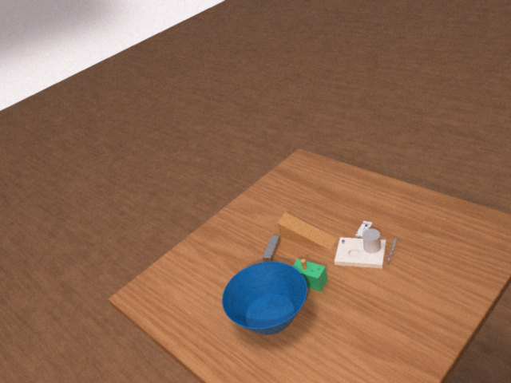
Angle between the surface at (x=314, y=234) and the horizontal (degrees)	20
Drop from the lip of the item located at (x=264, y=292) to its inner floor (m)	0.07
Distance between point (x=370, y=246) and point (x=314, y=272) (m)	0.15
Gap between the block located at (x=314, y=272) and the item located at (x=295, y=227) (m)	0.09
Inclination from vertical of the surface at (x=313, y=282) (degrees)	0
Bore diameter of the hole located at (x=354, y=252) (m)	0.03
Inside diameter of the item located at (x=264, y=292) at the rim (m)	0.18
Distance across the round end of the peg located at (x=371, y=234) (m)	0.04
